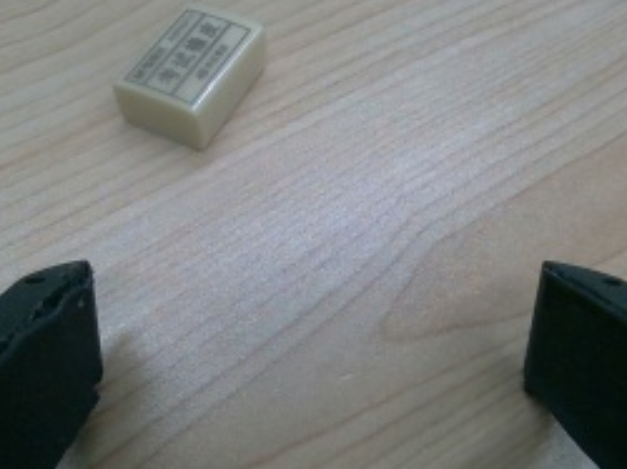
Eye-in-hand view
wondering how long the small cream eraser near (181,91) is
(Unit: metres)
That's around 0.034 metres.
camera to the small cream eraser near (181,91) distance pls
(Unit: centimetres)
Estimated at 11.8 centimetres.
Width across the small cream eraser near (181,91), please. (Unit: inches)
Close to 0.9 inches.
